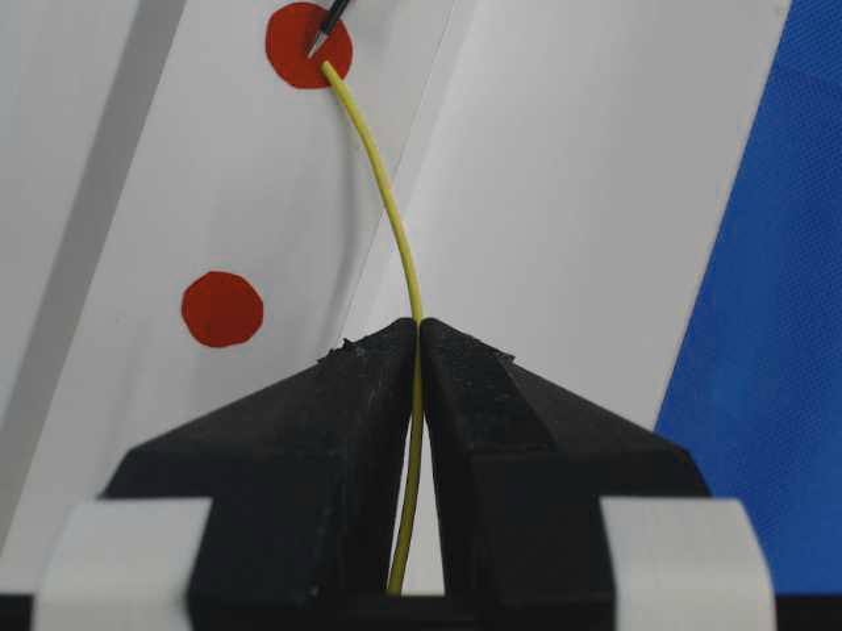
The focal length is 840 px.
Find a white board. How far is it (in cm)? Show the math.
Pixel: (566, 171)
Edge pixels: (439, 123), (720, 215)
Apparent size = sqrt((720 - 439)^2 + (215 - 123)^2) = 296 px
Actual size ≈ 7.7 cm
Depth = focal length * actual size / apparent size = 840 * 7.7 / 296 = 21.9 cm
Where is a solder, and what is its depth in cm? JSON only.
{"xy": [382, 184], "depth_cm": 17.8}
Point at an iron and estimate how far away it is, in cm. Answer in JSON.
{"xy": [325, 28], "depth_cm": 17.0}
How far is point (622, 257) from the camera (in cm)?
21.3
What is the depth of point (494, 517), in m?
0.07
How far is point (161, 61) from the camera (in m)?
0.18
